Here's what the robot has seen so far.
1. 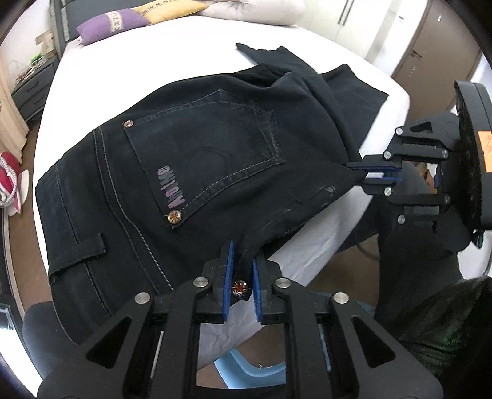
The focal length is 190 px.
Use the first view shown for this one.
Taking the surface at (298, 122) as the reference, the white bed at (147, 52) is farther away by 19.2 cm.
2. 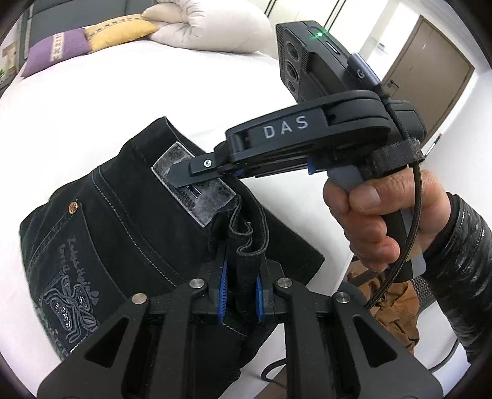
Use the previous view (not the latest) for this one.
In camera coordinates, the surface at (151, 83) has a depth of 29.0 cm.
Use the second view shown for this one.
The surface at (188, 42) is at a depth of 63.1 cm.
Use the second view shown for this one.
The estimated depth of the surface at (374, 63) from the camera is 157.7 cm.
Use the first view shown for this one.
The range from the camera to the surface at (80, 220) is 11.8 cm.
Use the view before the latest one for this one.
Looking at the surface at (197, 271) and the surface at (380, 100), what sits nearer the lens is the surface at (197, 271).
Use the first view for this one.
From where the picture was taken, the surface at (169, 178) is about 14.6 cm away.
